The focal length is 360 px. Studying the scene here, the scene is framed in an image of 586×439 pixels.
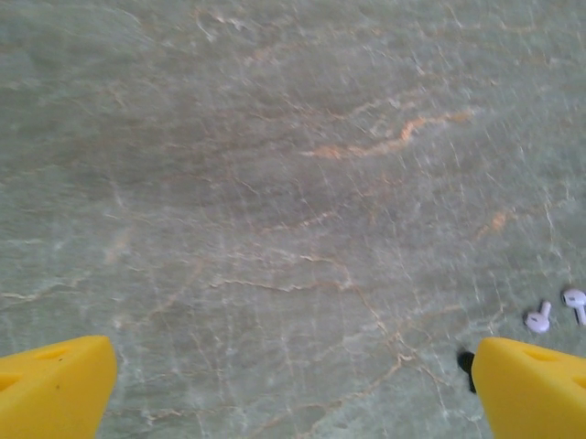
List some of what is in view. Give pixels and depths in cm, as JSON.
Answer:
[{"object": "worktop", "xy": [275, 183], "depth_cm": 26.3}]

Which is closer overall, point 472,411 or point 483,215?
point 472,411

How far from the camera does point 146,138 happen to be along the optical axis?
9.56 inches

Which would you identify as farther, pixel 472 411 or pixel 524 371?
pixel 472 411

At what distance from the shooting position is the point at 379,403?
0.25m

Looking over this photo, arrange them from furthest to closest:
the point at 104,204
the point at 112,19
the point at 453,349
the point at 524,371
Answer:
1. the point at 453,349
2. the point at 112,19
3. the point at 104,204
4. the point at 524,371

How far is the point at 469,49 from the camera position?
35.0cm

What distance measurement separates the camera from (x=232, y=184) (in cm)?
25.3

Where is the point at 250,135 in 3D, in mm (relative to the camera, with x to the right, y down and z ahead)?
(-28, -62, 265)

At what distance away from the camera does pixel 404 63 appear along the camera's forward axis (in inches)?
12.68

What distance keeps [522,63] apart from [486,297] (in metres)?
0.25

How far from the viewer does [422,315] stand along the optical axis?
0.901ft

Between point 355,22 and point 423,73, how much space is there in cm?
7.6

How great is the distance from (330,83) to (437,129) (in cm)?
10.5

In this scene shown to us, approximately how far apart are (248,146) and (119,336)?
151 mm

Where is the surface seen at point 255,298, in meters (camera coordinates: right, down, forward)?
(-0.022, 0.052, 0.241)

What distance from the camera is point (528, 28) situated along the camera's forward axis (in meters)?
0.38

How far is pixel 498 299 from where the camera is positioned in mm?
298
